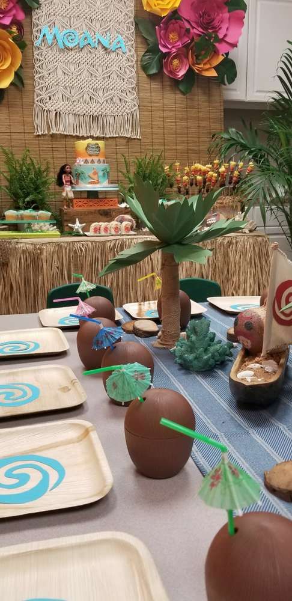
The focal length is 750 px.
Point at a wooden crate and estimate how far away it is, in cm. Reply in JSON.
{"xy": [89, 216], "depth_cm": 348.6}
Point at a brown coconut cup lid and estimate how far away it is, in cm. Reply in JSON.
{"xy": [158, 410], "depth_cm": 107.3}
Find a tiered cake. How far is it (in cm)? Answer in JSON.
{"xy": [91, 164], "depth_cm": 344.5}
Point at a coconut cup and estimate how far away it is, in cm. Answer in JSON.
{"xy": [157, 437], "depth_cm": 105.6}
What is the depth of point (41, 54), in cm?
377.4
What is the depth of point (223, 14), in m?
3.994
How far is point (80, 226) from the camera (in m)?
3.408
